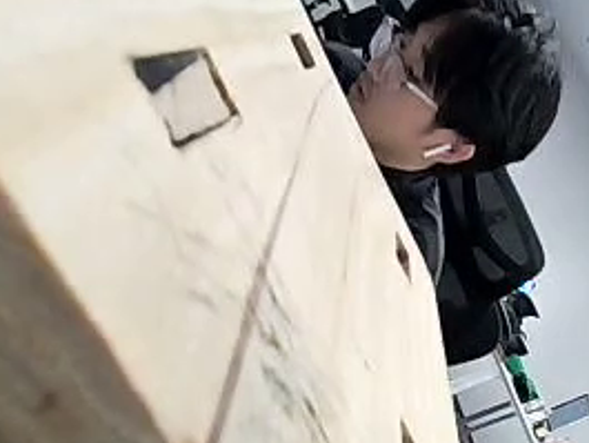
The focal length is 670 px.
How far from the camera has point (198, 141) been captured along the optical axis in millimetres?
75

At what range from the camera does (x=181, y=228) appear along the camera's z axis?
62mm

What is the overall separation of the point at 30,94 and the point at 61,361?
0.064 ft

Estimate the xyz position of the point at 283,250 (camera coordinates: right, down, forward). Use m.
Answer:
(-0.001, 0.004, 0.083)

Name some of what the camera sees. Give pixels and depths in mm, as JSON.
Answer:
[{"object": "seat board", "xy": [30, 107], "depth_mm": 49}]

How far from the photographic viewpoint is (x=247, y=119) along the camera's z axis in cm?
9.6

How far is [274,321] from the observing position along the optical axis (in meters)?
0.071

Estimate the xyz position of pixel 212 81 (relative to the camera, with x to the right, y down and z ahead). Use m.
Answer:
(-0.011, -0.018, 0.090)

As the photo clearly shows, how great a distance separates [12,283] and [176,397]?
0.014m

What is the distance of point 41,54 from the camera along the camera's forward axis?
0.177ft

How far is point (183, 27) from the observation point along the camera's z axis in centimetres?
8.9

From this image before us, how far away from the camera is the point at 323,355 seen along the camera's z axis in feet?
0.260

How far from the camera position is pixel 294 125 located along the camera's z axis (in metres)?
0.119

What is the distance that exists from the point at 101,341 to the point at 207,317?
14 mm
